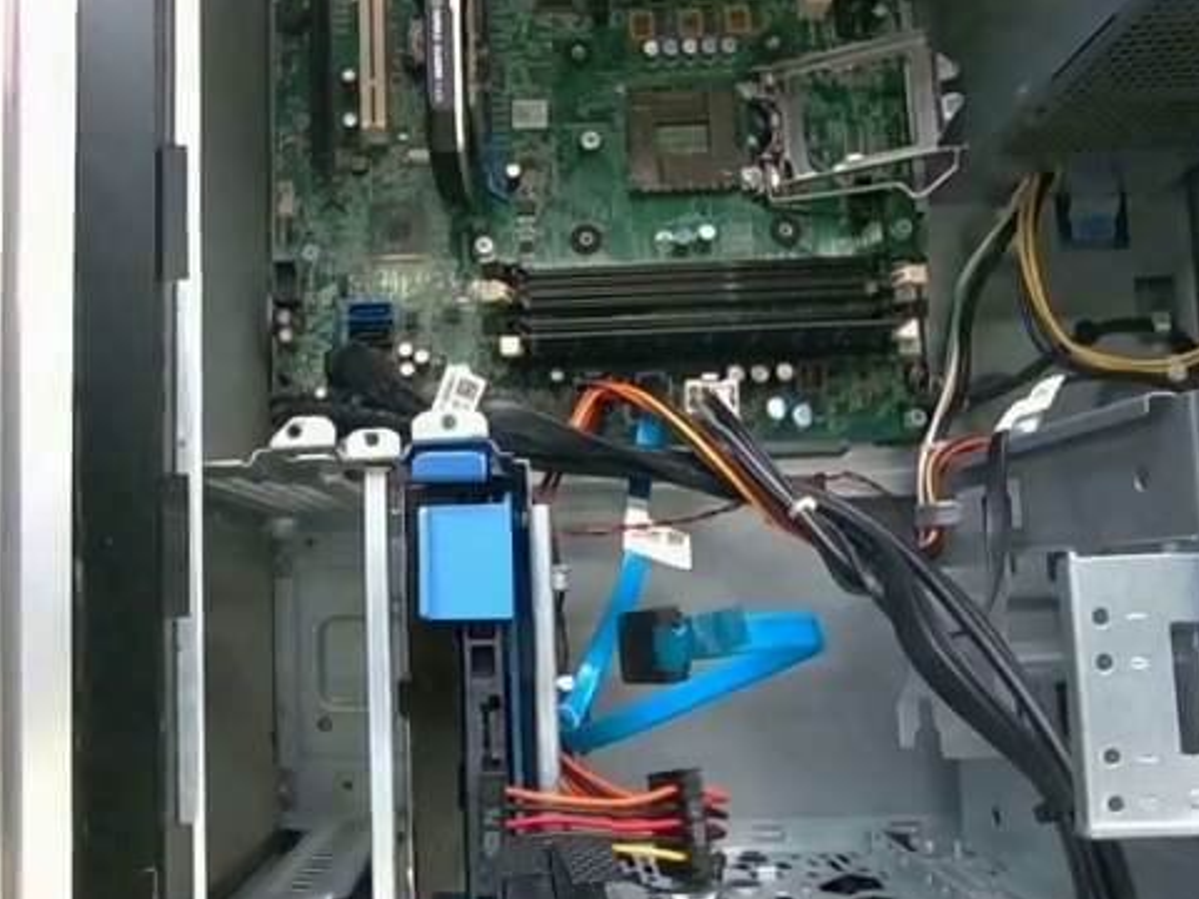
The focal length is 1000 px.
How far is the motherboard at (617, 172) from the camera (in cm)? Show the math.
Physical span ≈ 24.8 cm
Opposite edges: (276, 172), (947, 172)
Span in pixels = 947 − 276 = 671 px
Depth = focal length × physical span / span in pixels = 1000 × 24.8 / 671 = 37.0 cm
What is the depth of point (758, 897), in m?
0.316
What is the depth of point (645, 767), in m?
0.375
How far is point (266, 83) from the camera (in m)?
0.383
